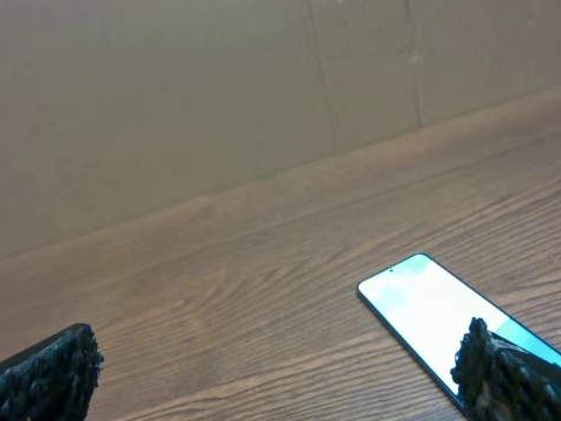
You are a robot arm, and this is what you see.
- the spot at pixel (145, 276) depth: 46.8 cm.
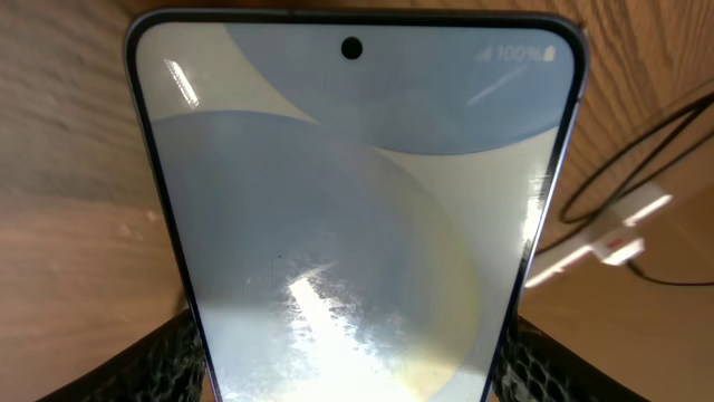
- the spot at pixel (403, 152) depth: 6.6 cm.
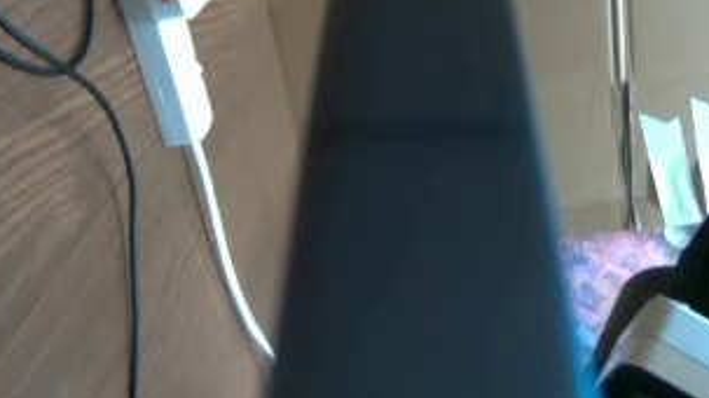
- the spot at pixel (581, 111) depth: 98.9 cm.
